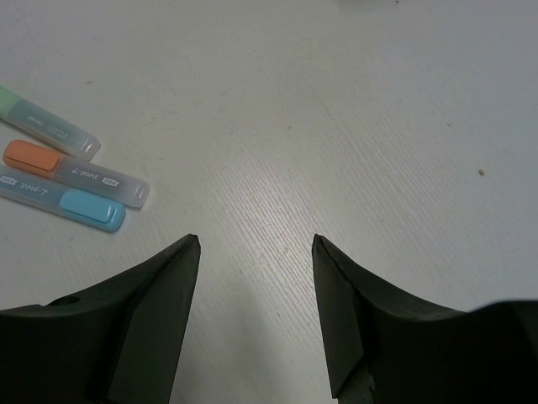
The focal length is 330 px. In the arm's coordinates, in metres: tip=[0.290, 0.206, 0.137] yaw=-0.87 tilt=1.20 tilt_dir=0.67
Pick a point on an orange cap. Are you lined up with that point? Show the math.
Orange cap: pixel (25, 156)
Where the gripper would land if it went straight down: (246, 274)
Offset right in the image ≈ -0.179 m
Offset up in the image ≈ 0.086 m
Image right, in the arm's axes = (cos(yaw), sin(yaw)) = (cos(-0.87), sin(-0.87)) = (0.645, -0.764)
Image up, in the arm's axes = (-sin(yaw), cos(yaw)) = (0.764, 0.645)
Move = offset right * image right + offset up * image up = -0.179 * (0.645, -0.764) + 0.086 * (0.764, 0.645) = (-0.050, 0.192) m
New position = tip + move = (0.290, 0.206) + (-0.050, 0.192) = (0.240, 0.398) m
Distance to move = sqrt((-0.050)^2 + 0.192^2) = 0.198 m
Lined up (within 0.02 m)? 0.198 >= 0.02, so no
